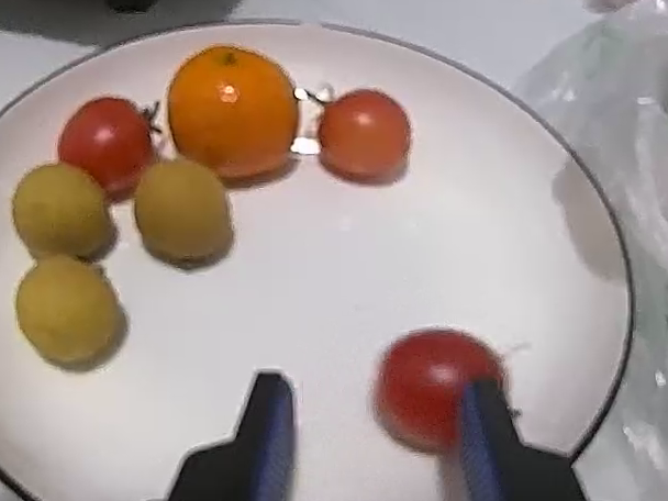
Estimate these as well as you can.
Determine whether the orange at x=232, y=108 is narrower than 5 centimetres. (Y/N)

Y

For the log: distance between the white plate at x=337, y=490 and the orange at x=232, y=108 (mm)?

103 millimetres

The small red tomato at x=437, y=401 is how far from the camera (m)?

0.128 metres

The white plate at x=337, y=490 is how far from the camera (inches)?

5.3 inches

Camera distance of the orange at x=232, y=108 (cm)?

17.9 centimetres

